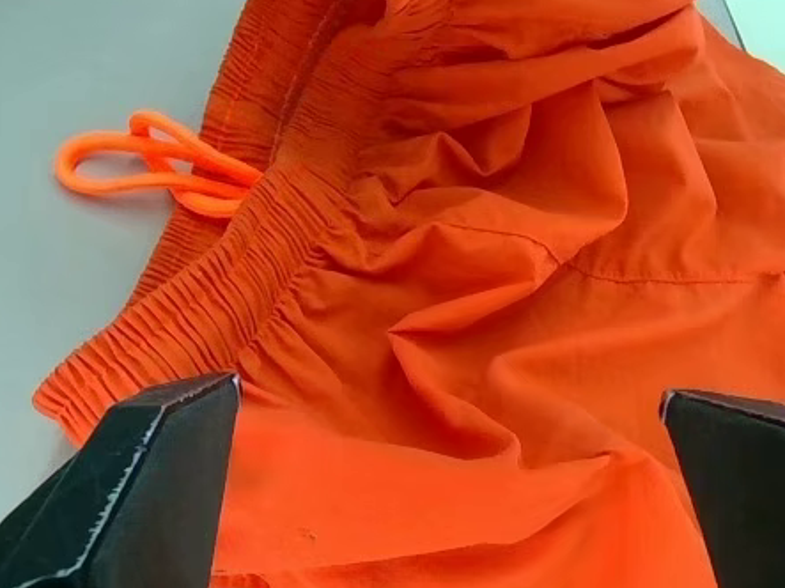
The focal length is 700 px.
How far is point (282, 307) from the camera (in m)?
0.18
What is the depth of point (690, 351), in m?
0.22
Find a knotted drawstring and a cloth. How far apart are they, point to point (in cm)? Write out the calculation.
Knotted drawstring: pixel (209, 197), depth ≈ 19.8 cm
Cloth: pixel (532, 209), depth ≈ 19.8 cm
Difference in the image plane ≈ 9.1 cm
Depth difference = 19.8 - 19.8 = 0.0 cm
Straight-line distance = √(difference in the image plane² + depth difference²) = √(9.1² + 0.0²) = 9.1 cm
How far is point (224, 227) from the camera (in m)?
0.20
